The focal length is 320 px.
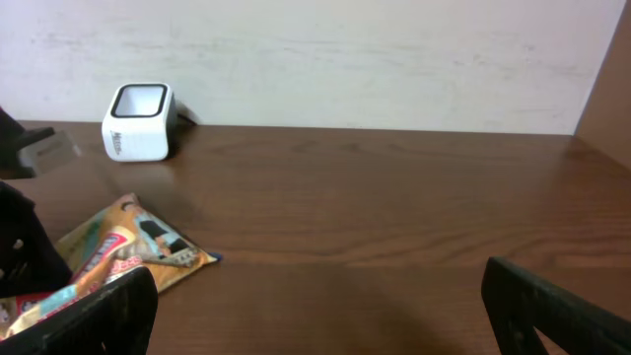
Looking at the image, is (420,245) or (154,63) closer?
(420,245)

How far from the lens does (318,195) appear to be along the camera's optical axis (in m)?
0.413

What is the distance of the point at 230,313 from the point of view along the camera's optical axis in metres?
0.265

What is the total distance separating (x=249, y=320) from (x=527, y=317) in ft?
0.746

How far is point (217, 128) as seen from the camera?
583 mm

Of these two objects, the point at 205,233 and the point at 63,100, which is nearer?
the point at 205,233

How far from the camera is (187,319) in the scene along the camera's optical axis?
0.260 metres

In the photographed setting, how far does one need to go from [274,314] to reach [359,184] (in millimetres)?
223

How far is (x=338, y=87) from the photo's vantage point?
1.837ft

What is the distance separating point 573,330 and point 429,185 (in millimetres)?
395

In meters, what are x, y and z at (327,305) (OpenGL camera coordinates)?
(0.013, -0.111, -0.276)

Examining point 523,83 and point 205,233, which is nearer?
point 205,233

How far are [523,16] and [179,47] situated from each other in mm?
556

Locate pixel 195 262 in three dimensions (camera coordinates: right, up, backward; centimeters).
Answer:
(-11.0, -8.2, -30.0)

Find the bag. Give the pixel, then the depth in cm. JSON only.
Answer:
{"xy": [129, 248], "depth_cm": 28.8}

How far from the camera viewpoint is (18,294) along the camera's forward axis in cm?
24.5

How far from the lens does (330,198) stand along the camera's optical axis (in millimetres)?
410

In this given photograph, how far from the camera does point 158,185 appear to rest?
423 mm
